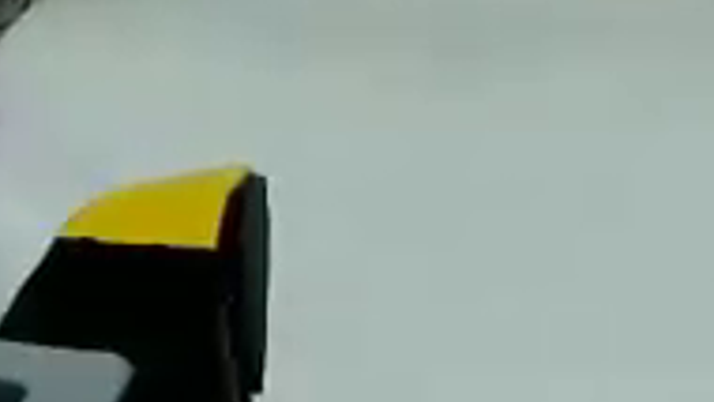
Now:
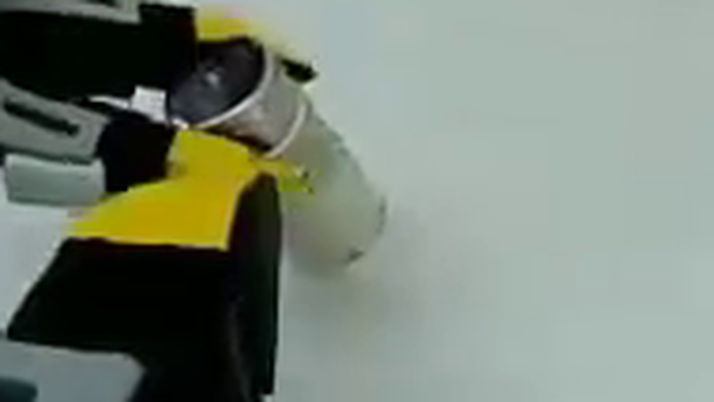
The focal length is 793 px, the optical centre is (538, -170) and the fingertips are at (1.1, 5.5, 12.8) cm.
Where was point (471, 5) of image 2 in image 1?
[283, 99]
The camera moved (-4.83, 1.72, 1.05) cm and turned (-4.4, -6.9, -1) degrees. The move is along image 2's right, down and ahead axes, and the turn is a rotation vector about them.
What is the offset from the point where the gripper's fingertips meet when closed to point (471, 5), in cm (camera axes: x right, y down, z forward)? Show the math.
In image 1: (283, 99)
Lens distortion: too large to triangulate
Estimated depth ≈ 37.0 cm
Right of the camera ≈ -3.2 cm
Down from the camera ≈ 8.4 cm
Offset = (right, down, depth) - fingertips = (-3.2, 8.4, 37.0) - (1.1, 5.5, 12.8) = (-4.3, 2.9, 24.2) cm
Between the fingers? no
